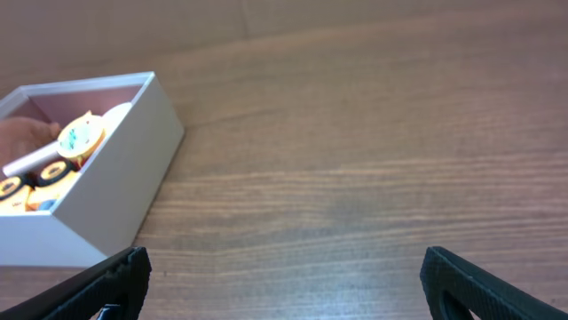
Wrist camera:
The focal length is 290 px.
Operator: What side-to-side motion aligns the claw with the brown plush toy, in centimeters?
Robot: 28.4 to the left
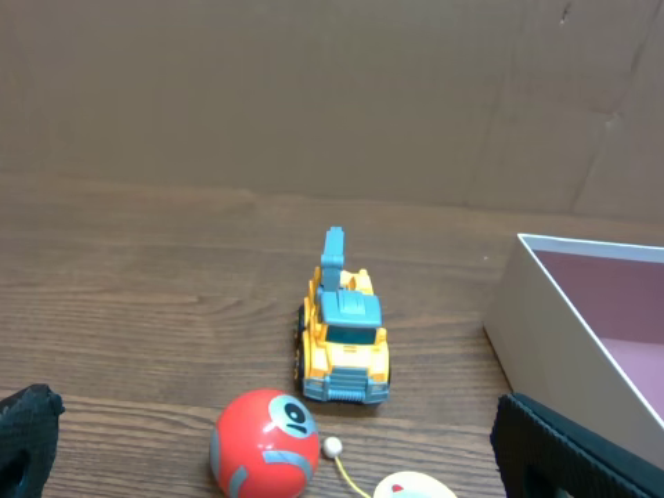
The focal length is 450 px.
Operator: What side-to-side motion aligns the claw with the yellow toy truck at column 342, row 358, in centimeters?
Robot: 4.1 to the right
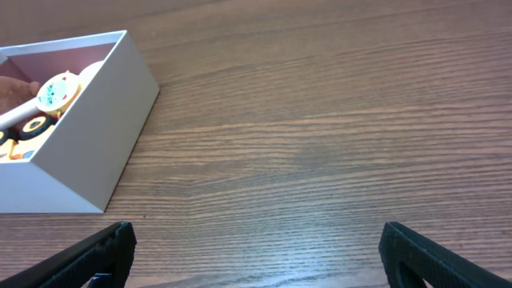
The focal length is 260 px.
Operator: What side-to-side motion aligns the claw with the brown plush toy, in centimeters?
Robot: 28.3 to the left
